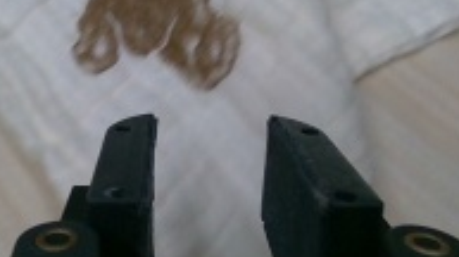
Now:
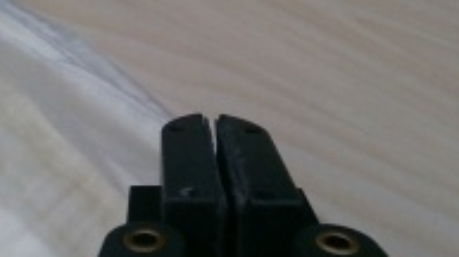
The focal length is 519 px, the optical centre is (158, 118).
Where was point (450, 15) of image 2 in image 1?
out of view
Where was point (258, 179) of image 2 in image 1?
on the gripper
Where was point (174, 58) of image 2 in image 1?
out of view
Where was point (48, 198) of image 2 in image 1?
out of view
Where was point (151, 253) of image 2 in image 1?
on the gripper
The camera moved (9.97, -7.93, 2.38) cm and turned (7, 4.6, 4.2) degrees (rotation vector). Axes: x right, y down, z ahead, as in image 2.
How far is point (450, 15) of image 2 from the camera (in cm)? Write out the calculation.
In image 1: out of view, so can't triangulate
Depth ~ 22.9 cm
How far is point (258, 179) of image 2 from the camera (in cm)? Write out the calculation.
In image 1: it moves with the camera, so can't triangulate
Depth ~ 8.0 cm
